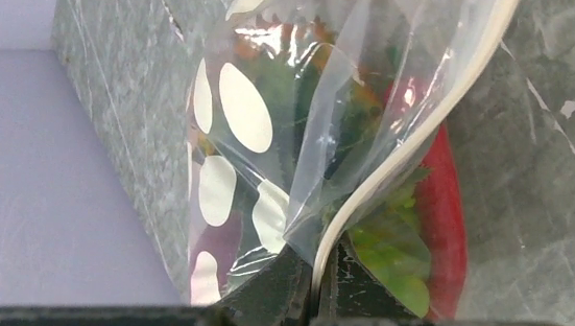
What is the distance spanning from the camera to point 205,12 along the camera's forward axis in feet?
1.242

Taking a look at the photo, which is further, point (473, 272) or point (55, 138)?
point (55, 138)

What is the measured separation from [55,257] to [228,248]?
495mm

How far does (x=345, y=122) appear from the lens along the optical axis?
0.359 ft

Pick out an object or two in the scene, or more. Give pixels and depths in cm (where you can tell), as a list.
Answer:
- whitish zipper (448, 100)
- clear zip-top bag (322, 59)
- red chili (441, 214): 18.2 cm

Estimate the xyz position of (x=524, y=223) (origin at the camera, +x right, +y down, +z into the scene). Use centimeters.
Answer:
(12.2, 3.1, 21.8)

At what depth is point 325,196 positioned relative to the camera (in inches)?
4.35

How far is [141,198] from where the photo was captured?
0.587 meters

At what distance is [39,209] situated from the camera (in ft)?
1.930

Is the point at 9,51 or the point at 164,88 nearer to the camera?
the point at 164,88

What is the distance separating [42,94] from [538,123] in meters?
0.652

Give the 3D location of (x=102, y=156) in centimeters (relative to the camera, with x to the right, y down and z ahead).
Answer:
(-25.1, -0.9, 65.8)

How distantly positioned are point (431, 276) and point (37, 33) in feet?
2.198

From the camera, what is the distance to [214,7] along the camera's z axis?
14.54 inches

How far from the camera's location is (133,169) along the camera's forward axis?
0.583 metres

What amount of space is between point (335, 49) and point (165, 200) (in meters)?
0.452

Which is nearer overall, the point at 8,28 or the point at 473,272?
the point at 473,272

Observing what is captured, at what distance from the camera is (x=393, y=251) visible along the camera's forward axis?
15.7cm
